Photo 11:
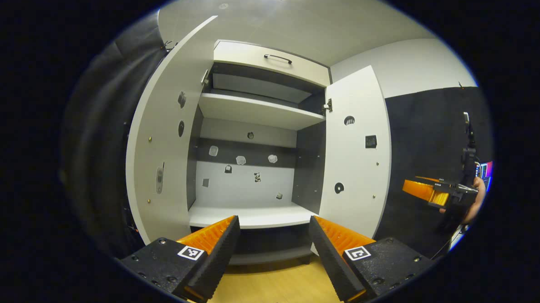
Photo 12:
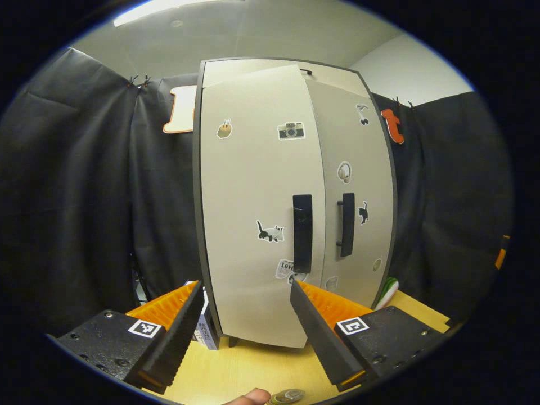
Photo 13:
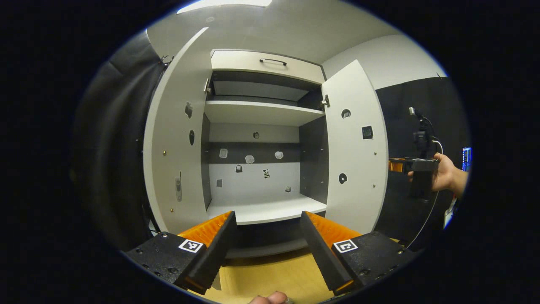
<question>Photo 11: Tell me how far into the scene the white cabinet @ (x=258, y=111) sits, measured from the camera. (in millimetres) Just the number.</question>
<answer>505</answer>
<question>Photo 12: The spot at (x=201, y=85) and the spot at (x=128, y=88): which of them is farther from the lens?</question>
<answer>spot at (x=128, y=88)</answer>
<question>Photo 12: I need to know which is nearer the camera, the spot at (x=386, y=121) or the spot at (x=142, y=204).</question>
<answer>spot at (x=142, y=204)</answer>
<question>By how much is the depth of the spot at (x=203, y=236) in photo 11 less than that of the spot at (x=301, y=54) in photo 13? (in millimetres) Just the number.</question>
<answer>1228</answer>
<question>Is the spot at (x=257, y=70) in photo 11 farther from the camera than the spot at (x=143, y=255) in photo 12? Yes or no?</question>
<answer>no</answer>
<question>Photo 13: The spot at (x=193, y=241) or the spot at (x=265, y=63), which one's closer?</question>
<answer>spot at (x=193, y=241)</answer>
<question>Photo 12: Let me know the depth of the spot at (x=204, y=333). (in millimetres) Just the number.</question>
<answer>389</answer>
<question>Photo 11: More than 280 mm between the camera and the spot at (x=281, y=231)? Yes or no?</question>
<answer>yes</answer>
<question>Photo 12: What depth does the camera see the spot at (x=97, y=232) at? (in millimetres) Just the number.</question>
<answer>384</answer>
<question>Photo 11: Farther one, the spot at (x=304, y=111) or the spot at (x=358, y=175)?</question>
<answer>spot at (x=304, y=111)</answer>
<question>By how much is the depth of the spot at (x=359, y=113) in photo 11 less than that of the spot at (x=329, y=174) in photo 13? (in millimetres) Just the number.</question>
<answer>112</answer>
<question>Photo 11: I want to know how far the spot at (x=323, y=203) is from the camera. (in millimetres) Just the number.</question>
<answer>457</answer>
